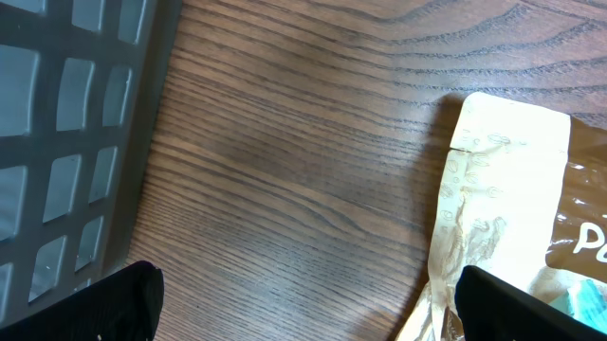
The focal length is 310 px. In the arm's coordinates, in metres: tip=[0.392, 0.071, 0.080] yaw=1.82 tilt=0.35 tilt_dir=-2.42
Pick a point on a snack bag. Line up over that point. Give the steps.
Snack bag: pixel (522, 224)
Where the gripper would land: (327, 209)
Error right in the image ≈ 0.081 m
Error up in the image ≈ 0.010 m (measured in the arm's xy plane; from this camera angle, the point appears below the landing spot)
Image right, in the arm's axes = (cos(yaw), sin(yaw)) = (cos(1.82), sin(1.82)) = (-0.247, 0.969)
Image up, in the arm's axes = (-sin(yaw), cos(yaw)) = (-0.969, -0.247)
Move = error right × image right + error up × image up = 0.081 × (-0.247, 0.969) + 0.010 × (-0.969, -0.247) = (-0.030, 0.076) m
Goal = tip + move = (0.392, 0.071) + (-0.030, 0.076) = (0.362, 0.147) m
Length of the move = √((-0.030)² + 0.076²) = 0.082 m
Lined up before moving (within 0.02 m)? 0.082 ≥ 0.02, so no
